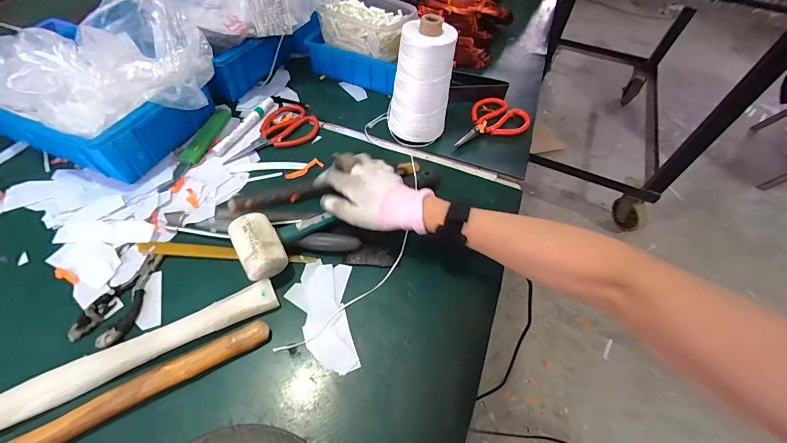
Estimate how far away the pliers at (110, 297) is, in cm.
38.3
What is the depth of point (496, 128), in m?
0.574
